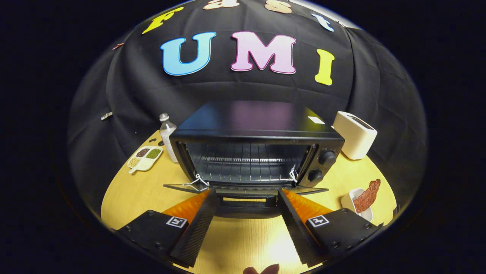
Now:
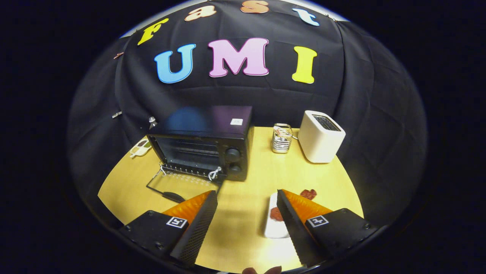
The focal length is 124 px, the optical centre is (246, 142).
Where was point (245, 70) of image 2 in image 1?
[272, 66]
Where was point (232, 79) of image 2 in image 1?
[256, 75]
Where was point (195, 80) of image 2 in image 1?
[212, 74]
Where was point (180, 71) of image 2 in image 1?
[194, 61]
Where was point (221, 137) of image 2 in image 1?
[326, 138]
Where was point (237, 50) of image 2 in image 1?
[265, 45]
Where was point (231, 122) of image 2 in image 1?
[313, 121]
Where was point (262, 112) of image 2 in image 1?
hidden
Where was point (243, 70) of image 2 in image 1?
[270, 66]
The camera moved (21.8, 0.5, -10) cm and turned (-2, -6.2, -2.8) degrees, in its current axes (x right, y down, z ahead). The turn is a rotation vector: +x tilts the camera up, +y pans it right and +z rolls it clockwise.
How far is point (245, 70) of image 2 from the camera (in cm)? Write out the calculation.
Same point in image 1: (272, 66)
Lens distortion: too large to triangulate
Depth ≈ 59.8 cm
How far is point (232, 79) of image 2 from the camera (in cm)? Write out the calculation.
Same point in image 1: (256, 75)
Lens distortion: too large to triangulate
Depth ≈ 63.6 cm
